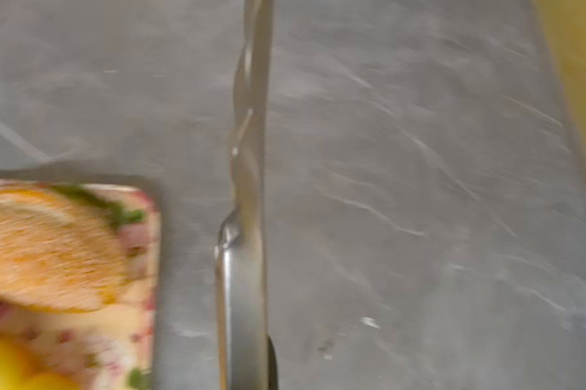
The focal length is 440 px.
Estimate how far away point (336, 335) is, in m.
0.303
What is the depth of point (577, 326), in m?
0.318
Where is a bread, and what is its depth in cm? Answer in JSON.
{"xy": [28, 245], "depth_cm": 25.3}
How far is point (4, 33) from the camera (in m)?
0.353
